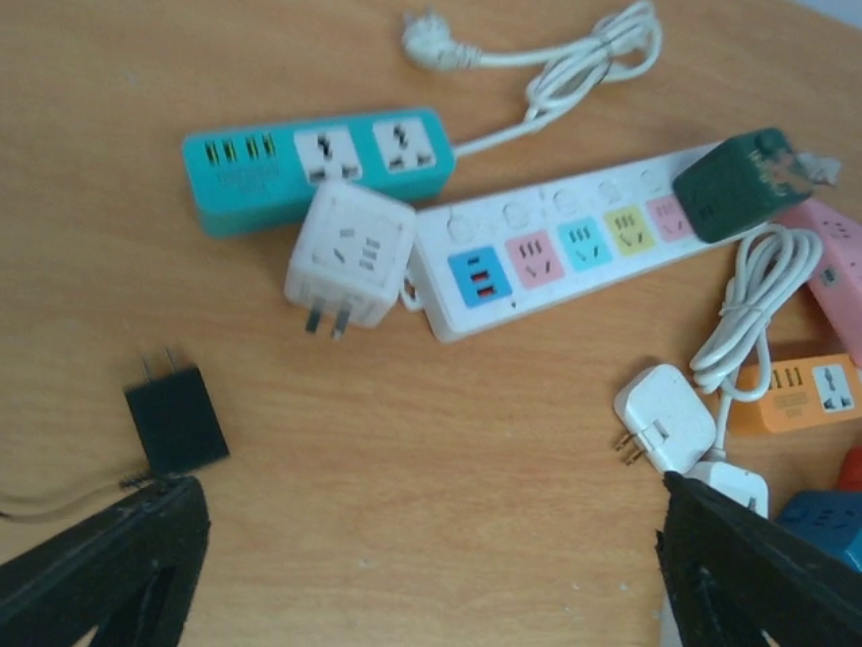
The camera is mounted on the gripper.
<question>Is it false or true that the dark green plug lies on the side of the teal power strip at <256, 175> opposite the right?
A) true
B) false</question>
<answer>B</answer>
<question>Were the white power strip at <501, 256> and the dark green plug swapped, would the camera then see the dark green plug to the left or right of the white power strip at <501, 256>?
A) right
B) left</question>
<answer>B</answer>
<question>If the teal power strip at <256, 175> were pushed straight away from the white power strip at <501, 256>, which way would it move from the camera's view, left or right?
A) right
B) left</question>
<answer>B</answer>
